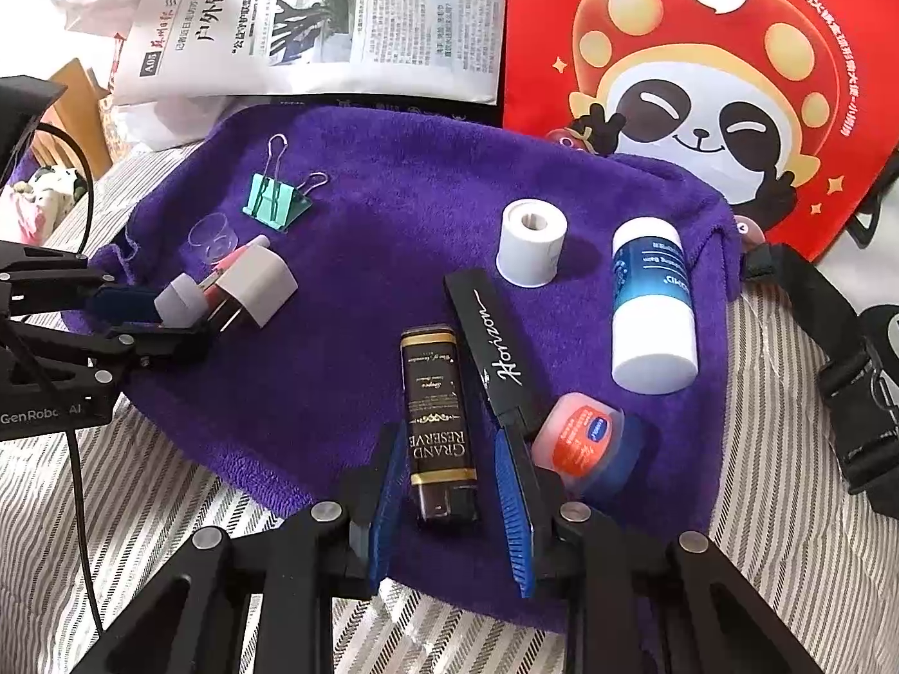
So how long's the white roll at x=533, y=230? Tell me briefly.
Probably 4.1 centimetres.
Grasp planning: width of the white roll at x=533, y=230? Tell me briefly.
Roughly 2.7 centimetres.
Find the real distance, not the image one, between the white roll at x=533, y=230 and the purple towel at x=289, y=402. Tell me briefly.
Best guess: 13.2 centimetres.
